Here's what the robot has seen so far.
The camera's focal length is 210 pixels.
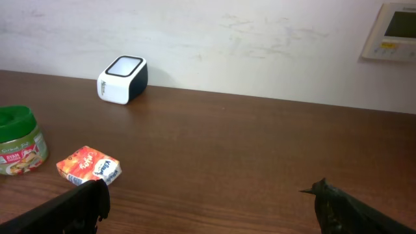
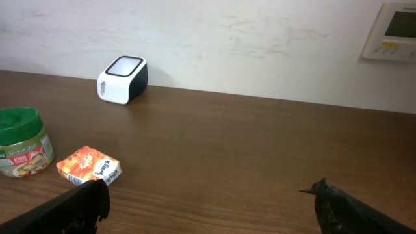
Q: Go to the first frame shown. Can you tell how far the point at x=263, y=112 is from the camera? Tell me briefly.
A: The estimated depth of the point at x=263, y=112 from the camera is 53.7 cm.
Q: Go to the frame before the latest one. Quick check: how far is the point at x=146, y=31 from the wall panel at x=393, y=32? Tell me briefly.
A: The straight-line distance between the point at x=146, y=31 and the wall panel at x=393, y=32 is 60.6 cm.
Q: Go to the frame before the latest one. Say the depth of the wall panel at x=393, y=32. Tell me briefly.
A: The wall panel at x=393, y=32 is at a depth of 49.1 cm.
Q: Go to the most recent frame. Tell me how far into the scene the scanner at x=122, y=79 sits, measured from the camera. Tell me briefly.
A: The camera sees the scanner at x=122, y=79 at a depth of 50.2 cm.
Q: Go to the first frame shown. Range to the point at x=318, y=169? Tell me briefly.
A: The point at x=318, y=169 is at a depth of 36.7 cm.
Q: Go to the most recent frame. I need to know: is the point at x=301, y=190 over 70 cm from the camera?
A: No
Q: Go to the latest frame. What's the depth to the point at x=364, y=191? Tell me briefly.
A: The depth of the point at x=364, y=191 is 33.2 cm.
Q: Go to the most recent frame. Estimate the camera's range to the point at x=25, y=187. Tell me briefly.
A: The point at x=25, y=187 sits 29.0 cm from the camera.
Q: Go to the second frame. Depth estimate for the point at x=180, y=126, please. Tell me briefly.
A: The point at x=180, y=126 lies at roughly 45.2 cm from the camera.
